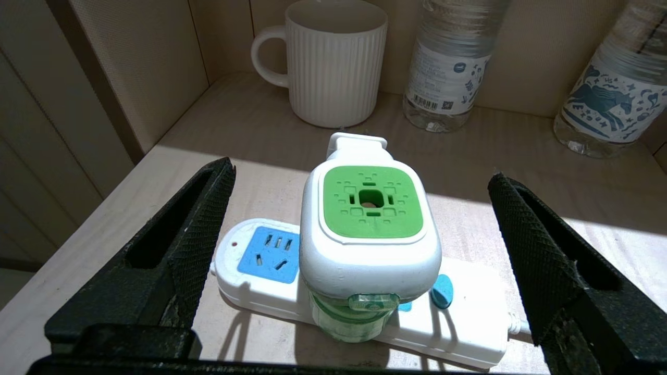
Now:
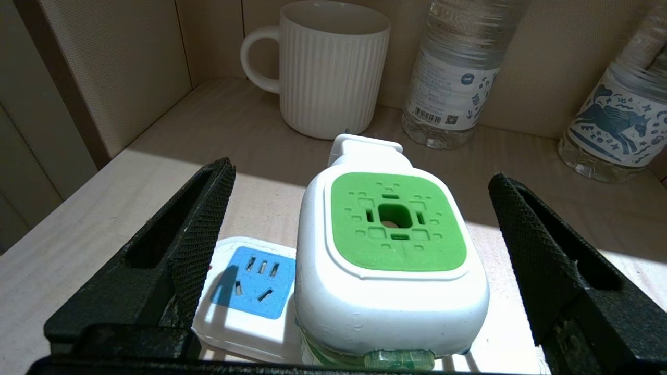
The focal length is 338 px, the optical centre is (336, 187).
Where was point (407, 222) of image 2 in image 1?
[381, 202]
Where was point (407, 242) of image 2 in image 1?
[378, 218]
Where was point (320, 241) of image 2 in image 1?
[314, 219]
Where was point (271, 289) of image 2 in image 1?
[286, 260]
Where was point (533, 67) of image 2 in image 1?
[527, 50]
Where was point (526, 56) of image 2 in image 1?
[519, 40]
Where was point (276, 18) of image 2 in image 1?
[282, 19]
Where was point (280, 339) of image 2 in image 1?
[294, 299]
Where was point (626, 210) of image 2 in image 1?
[613, 183]
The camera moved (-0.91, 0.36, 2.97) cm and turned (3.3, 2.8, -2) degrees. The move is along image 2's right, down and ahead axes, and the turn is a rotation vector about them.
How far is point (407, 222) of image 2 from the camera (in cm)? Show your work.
Match in image 1: (381, 202)
Lens distortion: small
Without the rotation = (381, 202) rotated by (-3.3, -2.8, 2) degrees = (364, 223)
Parallax in x = 364 - 407 = -43 px
Pixels from centre = 364 - 336 = 28 px
Depth = (focal length * move right - pixels from centre * move ahead) / parallax = (338 * (-0.91) - 28 * 2.97) / (-43) = (-307.58 - 83.16) / (-43) = -390.74 / (-43) = 9.1 cm
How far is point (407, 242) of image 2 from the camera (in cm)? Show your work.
Match in image 1: (378, 218)
Lens distortion: small
Without the rotation = (378, 218) rotated by (-3.3, -2.8, 2) degrees = (360, 239)
Parallax in x = 360 - 407 = -47 px
Pixels from centre = 360 - 336 = 24 px
Depth = (focal length * move right - pixels from centre * move ahead) / parallax = (338 * (-0.91) - 24 * 2.97) / (-47) = (-307.58 - 71.28) / (-47) = -378.86 / (-47) = 8.1 cm
